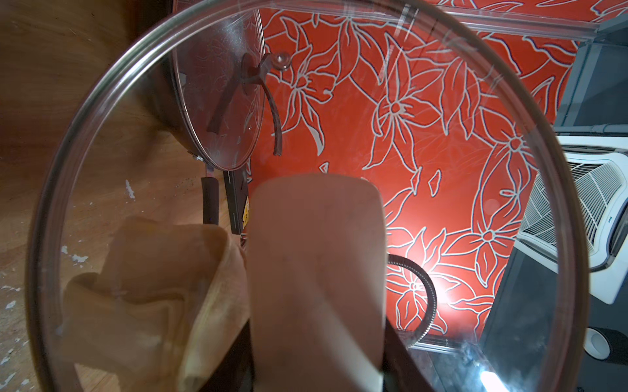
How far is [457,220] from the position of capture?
28.15 inches

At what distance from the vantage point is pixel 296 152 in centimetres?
72.5

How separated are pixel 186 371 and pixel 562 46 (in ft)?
3.326

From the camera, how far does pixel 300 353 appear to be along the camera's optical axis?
66 mm

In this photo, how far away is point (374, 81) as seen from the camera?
0.656m

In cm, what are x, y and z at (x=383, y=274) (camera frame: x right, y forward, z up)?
(2.0, 6.7, -2.4)

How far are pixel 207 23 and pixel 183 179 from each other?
346 millimetres

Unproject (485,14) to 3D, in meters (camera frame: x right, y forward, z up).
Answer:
(0.441, 0.576, 0.433)

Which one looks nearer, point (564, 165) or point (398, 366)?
point (398, 366)

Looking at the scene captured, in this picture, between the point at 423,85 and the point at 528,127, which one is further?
the point at 423,85

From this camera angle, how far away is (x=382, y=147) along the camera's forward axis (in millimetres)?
690

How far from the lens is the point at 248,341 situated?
2.92 inches

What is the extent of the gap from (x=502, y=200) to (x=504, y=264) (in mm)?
208

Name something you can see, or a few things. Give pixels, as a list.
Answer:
- glass (142, 298)

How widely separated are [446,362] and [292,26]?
1.154 metres

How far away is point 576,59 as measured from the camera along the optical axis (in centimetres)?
62.6

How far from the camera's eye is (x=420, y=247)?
2.440ft

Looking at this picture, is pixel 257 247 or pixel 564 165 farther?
pixel 564 165
